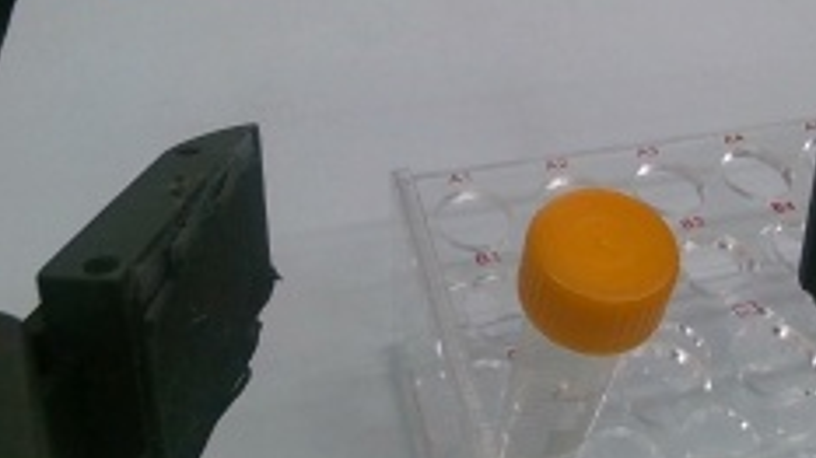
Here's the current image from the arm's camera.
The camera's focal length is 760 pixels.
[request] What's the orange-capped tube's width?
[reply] 2.0 centimeters
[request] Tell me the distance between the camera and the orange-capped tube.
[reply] 9.8 centimeters
